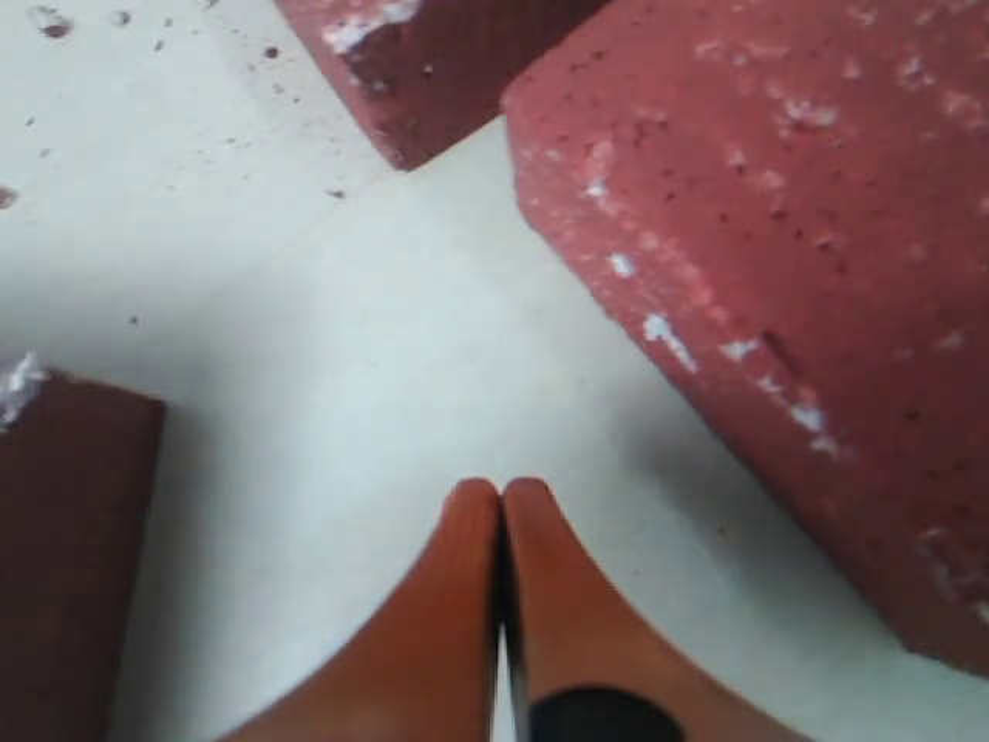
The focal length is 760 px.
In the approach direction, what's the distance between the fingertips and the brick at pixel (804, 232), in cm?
1.2 centimetres
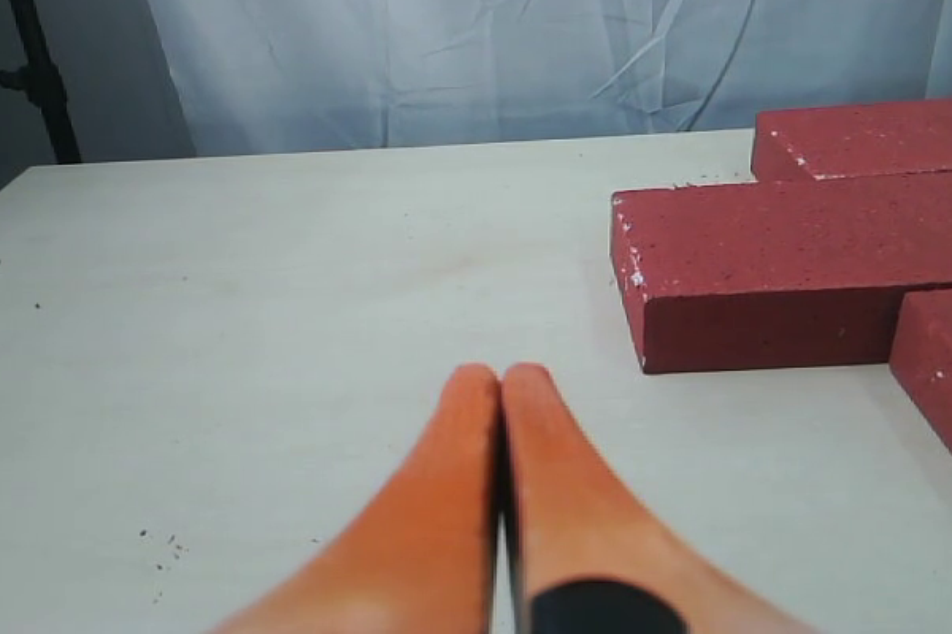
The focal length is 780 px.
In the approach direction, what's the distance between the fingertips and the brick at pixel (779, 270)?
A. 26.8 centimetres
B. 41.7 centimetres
A
